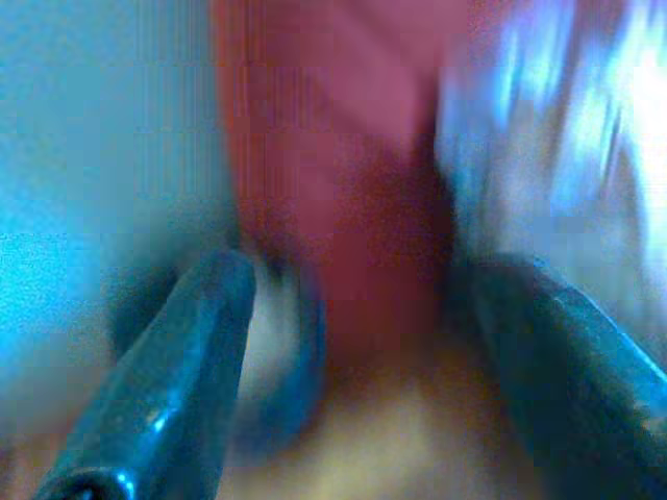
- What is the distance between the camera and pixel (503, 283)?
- 8.8 centimeters.
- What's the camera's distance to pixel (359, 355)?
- 85.2 centimeters.
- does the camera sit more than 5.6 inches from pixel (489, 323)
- No.
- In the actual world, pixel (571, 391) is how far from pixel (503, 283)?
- 2.8 centimeters.
